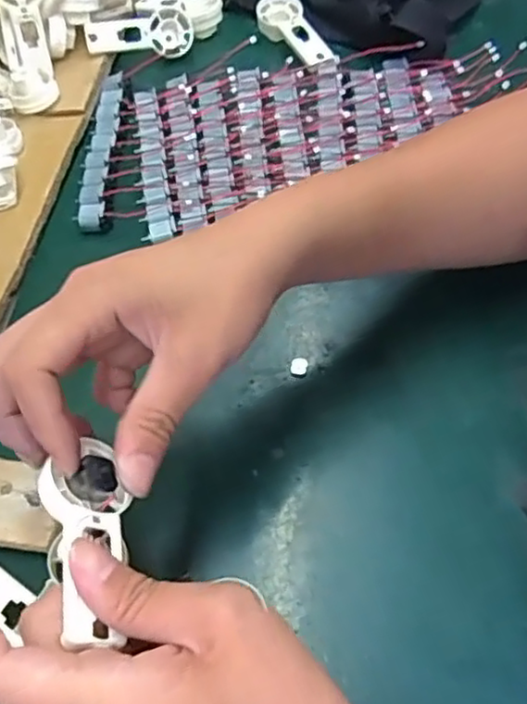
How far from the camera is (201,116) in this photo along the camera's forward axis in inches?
21.58

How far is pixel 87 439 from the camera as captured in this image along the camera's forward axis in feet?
0.977

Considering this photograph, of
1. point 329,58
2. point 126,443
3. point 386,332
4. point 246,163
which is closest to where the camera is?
point 126,443

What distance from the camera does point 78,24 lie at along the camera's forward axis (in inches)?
23.62

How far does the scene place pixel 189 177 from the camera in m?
0.507

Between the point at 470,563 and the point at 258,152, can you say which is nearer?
the point at 470,563

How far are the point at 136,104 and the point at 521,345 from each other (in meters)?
0.365

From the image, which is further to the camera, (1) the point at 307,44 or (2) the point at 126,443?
(1) the point at 307,44

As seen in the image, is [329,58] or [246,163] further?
[329,58]

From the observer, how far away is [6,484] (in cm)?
36.7

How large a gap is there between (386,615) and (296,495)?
80mm

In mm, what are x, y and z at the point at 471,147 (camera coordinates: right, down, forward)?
(112, -109, 370)

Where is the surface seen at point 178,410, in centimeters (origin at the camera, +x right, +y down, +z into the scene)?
(-3.6, 2.5, 27.8)

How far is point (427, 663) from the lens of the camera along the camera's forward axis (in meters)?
0.313

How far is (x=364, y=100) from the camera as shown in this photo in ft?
1.787

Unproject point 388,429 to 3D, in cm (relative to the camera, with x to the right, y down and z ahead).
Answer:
(7.4, 4.6, 39.3)

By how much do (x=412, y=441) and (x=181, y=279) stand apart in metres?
0.181

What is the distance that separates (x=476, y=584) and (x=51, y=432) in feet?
0.732

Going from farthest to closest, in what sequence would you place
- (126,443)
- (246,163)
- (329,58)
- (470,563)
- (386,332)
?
(329,58)
(246,163)
(386,332)
(470,563)
(126,443)

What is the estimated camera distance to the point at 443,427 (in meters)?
0.390

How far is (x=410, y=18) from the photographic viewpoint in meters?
0.537

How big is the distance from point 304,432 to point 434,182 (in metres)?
0.155

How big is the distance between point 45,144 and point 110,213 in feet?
0.346
